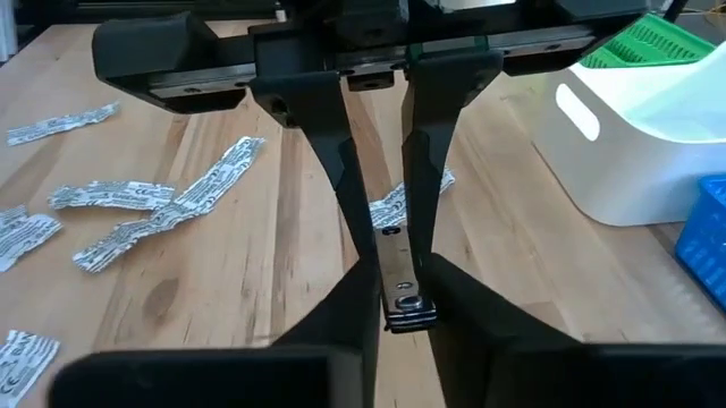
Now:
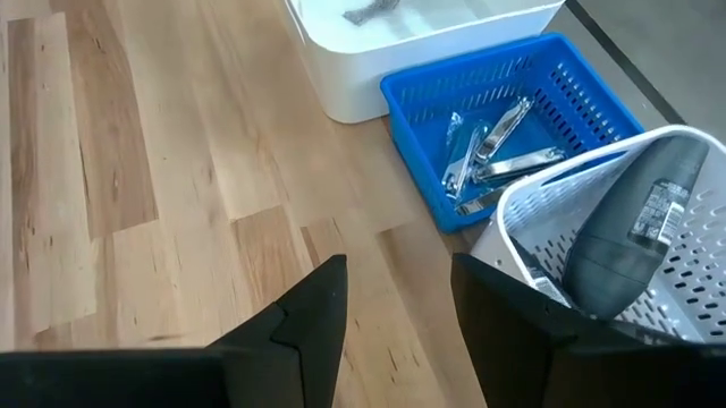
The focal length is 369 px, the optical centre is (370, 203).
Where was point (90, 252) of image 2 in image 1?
hidden
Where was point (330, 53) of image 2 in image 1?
[654, 140]
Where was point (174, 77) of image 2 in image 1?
hidden
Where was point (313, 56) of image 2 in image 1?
[617, 145]
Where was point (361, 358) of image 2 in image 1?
out of view
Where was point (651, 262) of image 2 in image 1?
out of view
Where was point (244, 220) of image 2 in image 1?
hidden
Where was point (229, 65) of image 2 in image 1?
[472, 154]
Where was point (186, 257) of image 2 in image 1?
hidden
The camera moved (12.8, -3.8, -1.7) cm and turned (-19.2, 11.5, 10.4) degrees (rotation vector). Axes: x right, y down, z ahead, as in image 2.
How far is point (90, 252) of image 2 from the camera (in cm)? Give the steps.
Same point in image 1: hidden, so can't triangulate
Estimated depth: about 23.6 cm
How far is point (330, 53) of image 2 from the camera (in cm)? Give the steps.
Same point in image 1: (654, 140)
Lens distortion: small
Without the rotation = (654, 140) rotated by (19.2, -11.5, -10.4) degrees = (553, -30)
Disparity in x = 553 - 330 = 223 px
Pixels from centre = 553 - 370 = 183 px
Depth = (focal length * move right - pixels from centre * move ahead) / disparity = (369 * 12.8 - 183 * (-1.7)) / 223 = (4723.2 - (-311.1)) / 223 = 5034.3 / 223 = 22.6 cm
